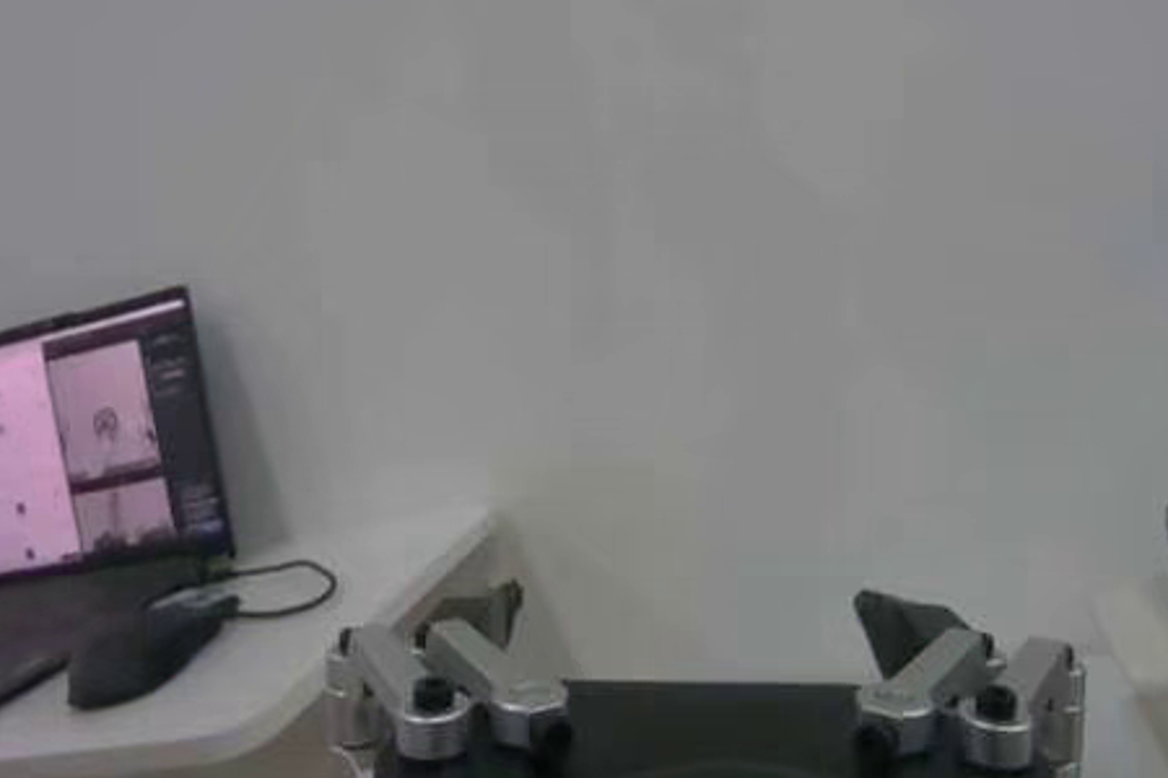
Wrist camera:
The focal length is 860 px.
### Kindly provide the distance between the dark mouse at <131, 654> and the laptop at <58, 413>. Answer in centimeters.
About 41.8 cm apart.

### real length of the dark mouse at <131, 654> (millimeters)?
It comes to about 121 mm.

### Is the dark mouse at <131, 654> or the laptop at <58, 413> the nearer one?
It looks like the dark mouse is nearer.

